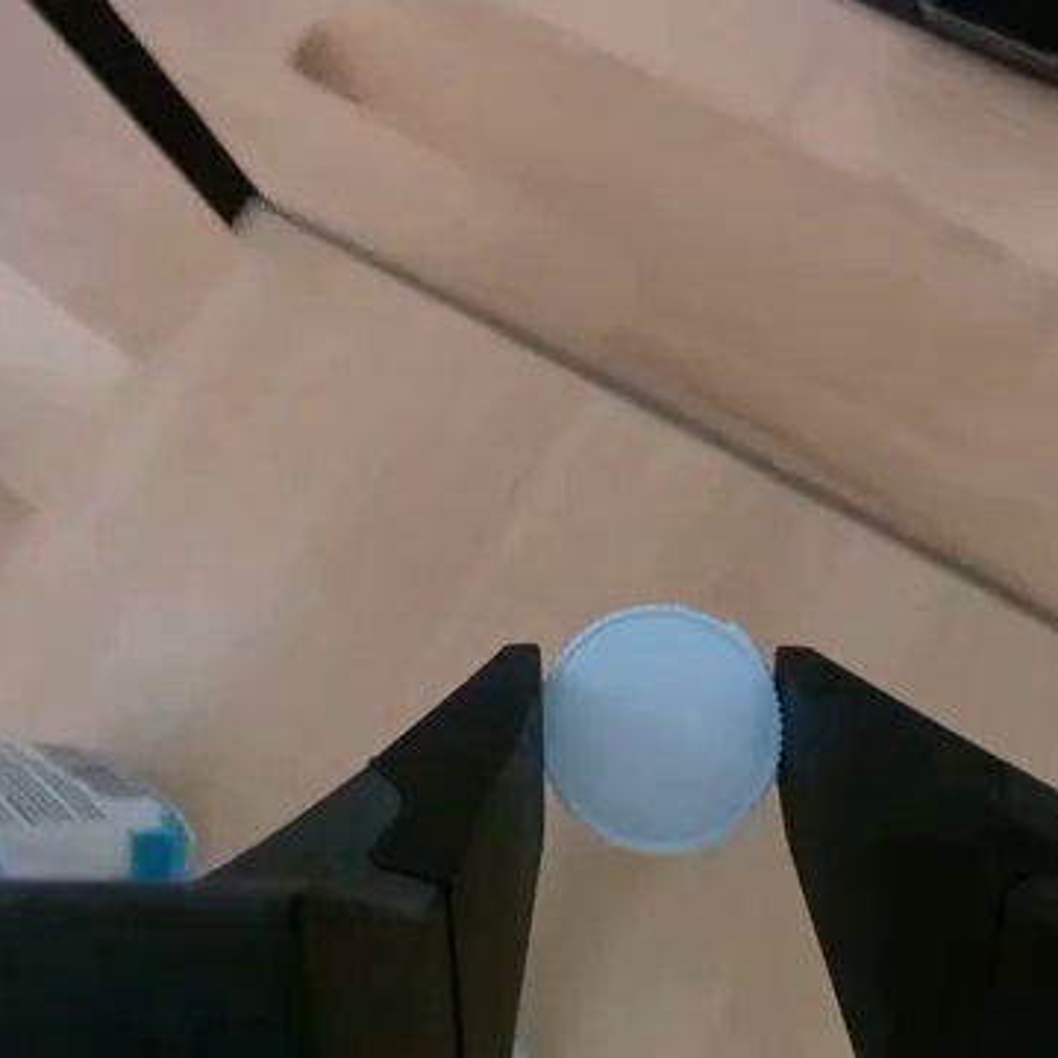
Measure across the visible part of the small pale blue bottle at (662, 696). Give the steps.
Physical span ≈ 2.5 cm
Opposite edges: (662, 606), (662, 850)
Apparent span = 850 - 606 = 244 px
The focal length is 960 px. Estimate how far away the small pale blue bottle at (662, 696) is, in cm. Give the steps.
Distance from the camera = focal length × physical span / apparent span = 960 × 2.5 / 244 = 9.8 cm
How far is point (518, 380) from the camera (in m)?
0.184
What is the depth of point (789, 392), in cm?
22.2
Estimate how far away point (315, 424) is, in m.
0.190
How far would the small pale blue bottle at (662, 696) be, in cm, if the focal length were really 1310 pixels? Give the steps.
Distance from the camera = focal length × physical span / apparent span = 1310 × 2.5 / 244 = 13.4 cm
